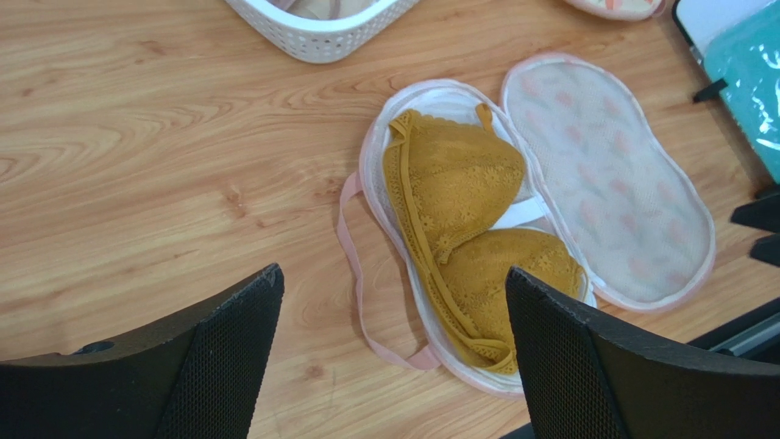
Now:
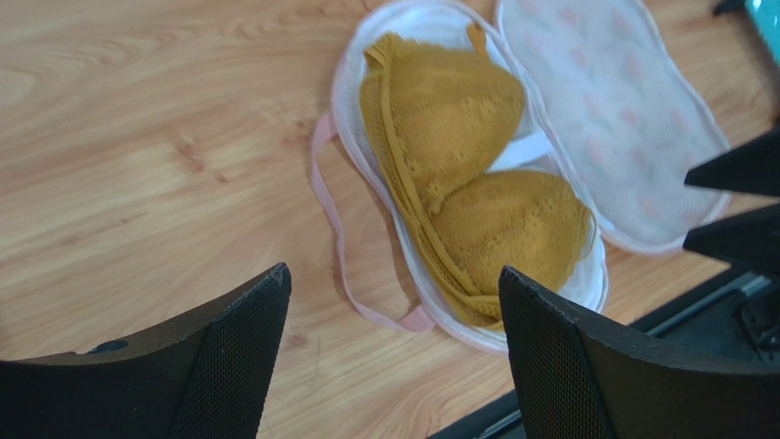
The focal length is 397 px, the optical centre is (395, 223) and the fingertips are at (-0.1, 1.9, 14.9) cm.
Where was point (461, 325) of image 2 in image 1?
[463, 366]
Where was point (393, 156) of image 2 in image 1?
[409, 212]
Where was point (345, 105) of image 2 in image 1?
[370, 167]
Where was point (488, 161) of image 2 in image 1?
[491, 221]
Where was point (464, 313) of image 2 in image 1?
[466, 355]
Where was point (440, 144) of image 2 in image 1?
[450, 204]
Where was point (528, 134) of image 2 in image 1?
[527, 198]
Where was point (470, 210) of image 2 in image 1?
[474, 262]
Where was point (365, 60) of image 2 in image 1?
[389, 131]
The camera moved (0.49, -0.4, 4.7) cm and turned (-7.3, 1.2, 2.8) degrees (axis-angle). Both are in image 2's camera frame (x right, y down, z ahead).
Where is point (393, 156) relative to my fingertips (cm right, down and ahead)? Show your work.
In image 1: (409, 212)
Lens distortion: small
Without the rotation = (409, 212) rotated by (7.3, -1.2, -2.8) degrees = (399, 160)
Parallax in x = 399 - 393 = 6 px, too small to triangulate
Depth by eye ≈ 31.0 cm
Right of the camera = (x - centre x) · depth / focal length = (393 - 395) · 31.0 / 397 = -0.2 cm
Down from the camera = (y - centre y) · depth / focal length = (156 - 223) · 31.0 / 397 = -5.2 cm
Offset = (right, down, depth) - fingertips = (-0.2, -5.2, 31.0) - (-0.1, 1.9, 14.9) = (-0.1, -7.1, 16.1) cm
Would the fingertips close on that exact spot? no
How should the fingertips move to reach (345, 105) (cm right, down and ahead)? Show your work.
In image 1: (370, 167)
Lens distortion: small
Without the rotation = (370, 167) rotated by (7.3, -1.2, -2.8) degrees = (357, 116)
Parallax in x = 357 - 345 = 12 px
Pixels from centre = 357 - 395 = -38 px
Depth = (focal length · move right - pixels from centre · move ahead) / parallax = (397 · 0.49 - (-38) · 4.7) / 12 = (194.53 - (-178.6)) / 12 = 373.13 / 12 = 31.1 cm
Right of the camera = (x - centre x) · depth / focal length = (345 - 395) · 31.1 / 397 = -3.9 cm
Down from the camera = (y - centre y) · depth / focal length = (105 - 223) · 31.1 / 397 = -9.2 cm
Offset = (right, down, depth) - fingertips = (-3.9, -9.2, 31.1) - (-0.1, 1.9, 14.9) = (-3.8, -11.1, 16.2) cm
Would the fingertips close on that exact spot? no
